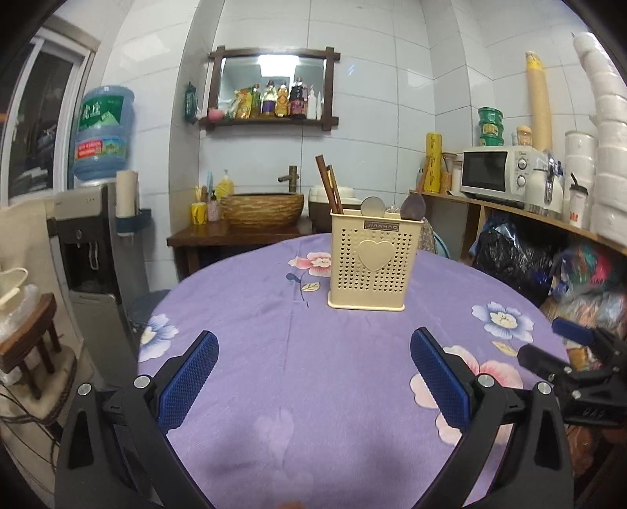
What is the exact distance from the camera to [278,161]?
49.36 inches

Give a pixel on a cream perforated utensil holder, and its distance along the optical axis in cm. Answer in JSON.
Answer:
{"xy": [371, 266], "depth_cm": 36.2}

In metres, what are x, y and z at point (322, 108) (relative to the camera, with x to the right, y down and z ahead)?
(0.048, -0.878, 1.164)

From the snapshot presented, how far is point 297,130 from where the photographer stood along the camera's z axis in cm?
120.9

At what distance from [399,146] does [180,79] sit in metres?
1.28

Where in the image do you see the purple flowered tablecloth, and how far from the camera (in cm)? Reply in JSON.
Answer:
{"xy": [314, 371], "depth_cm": 25.4}

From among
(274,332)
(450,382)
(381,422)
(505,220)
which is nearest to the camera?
(450,382)

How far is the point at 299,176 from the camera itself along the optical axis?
130.1 centimetres

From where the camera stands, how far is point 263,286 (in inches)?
17.91

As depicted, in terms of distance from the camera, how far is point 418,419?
0.18 metres

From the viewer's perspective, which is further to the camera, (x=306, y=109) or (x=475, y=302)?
(x=306, y=109)

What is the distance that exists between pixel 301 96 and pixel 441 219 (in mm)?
1110

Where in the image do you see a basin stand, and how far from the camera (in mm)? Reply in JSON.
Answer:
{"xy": [215, 234], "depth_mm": 904}

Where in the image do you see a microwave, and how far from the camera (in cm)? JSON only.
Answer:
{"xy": [498, 172], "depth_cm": 77.3}

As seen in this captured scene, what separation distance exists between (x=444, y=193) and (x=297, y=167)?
2.773ft

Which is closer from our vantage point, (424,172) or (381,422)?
(381,422)

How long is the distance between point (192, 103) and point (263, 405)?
1192 mm

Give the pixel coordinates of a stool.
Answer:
(31,336)

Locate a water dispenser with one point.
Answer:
(94, 235)

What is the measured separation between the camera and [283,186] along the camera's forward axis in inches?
51.31

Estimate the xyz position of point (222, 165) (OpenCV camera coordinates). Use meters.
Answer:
(-0.514, -0.545, 1.207)

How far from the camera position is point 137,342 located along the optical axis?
0.74 m

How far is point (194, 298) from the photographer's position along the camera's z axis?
392 mm
